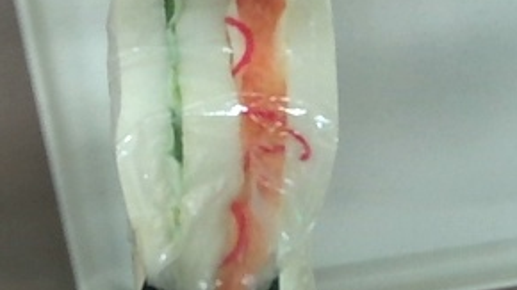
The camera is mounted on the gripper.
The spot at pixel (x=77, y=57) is 0 mm above the table.
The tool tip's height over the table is 138 mm.
